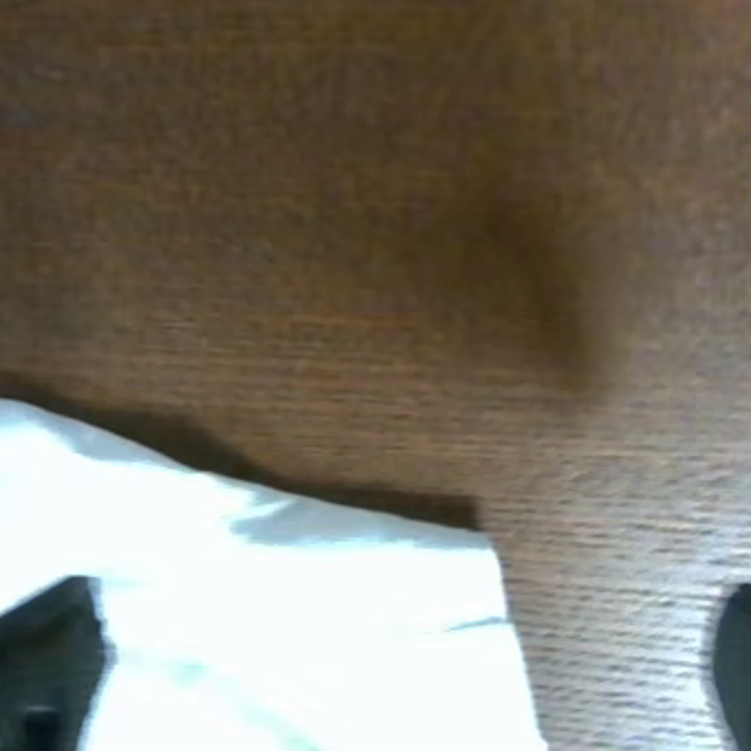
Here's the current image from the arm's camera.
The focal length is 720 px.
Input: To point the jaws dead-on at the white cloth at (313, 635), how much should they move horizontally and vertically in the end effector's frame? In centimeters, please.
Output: 1.9 cm left; 3.9 cm down
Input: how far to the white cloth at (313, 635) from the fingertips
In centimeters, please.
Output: About 5.5 cm
